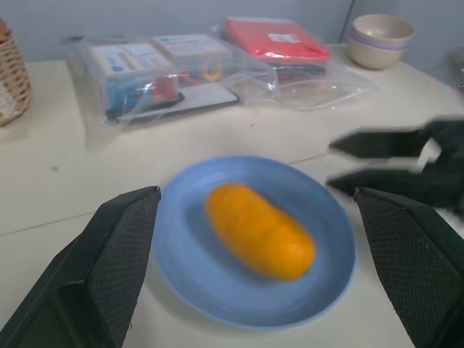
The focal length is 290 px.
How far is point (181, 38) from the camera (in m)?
0.494
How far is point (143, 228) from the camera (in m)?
0.085
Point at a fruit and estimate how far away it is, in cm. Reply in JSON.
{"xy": [266, 239], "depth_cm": 22.5}
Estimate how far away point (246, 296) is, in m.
0.229
